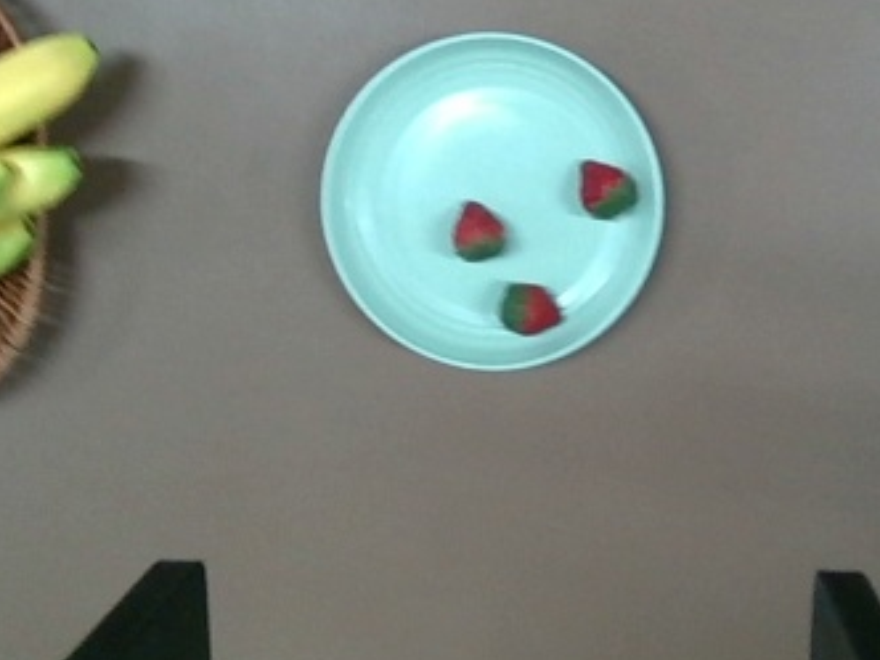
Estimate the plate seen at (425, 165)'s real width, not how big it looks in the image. approximately 20.3cm
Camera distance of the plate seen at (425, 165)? approximately 61.8cm
